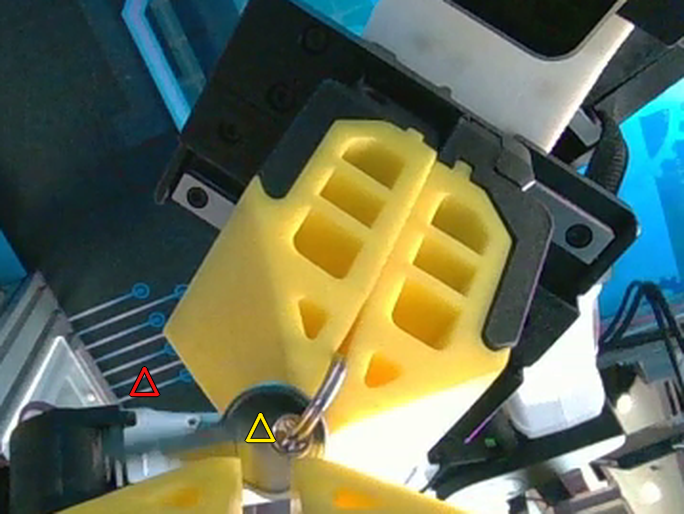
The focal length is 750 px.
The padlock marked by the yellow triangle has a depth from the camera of 104mm.
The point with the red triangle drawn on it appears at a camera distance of 783mm.
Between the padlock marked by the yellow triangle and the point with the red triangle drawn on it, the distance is 716mm.
